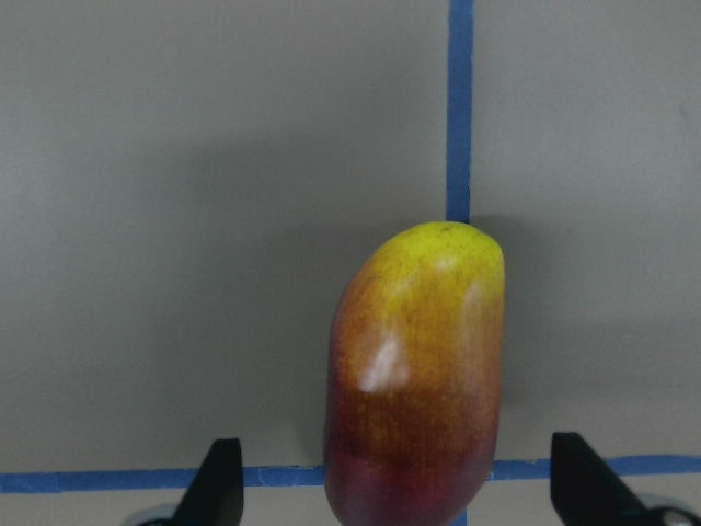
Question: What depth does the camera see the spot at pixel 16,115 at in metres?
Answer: about 0.20 m

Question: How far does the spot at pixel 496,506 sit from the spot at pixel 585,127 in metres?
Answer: about 0.17 m

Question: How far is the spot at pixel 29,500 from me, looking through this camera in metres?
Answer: about 0.23 m

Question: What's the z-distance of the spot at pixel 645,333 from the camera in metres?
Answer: about 0.21 m

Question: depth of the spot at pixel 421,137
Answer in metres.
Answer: about 0.20 m

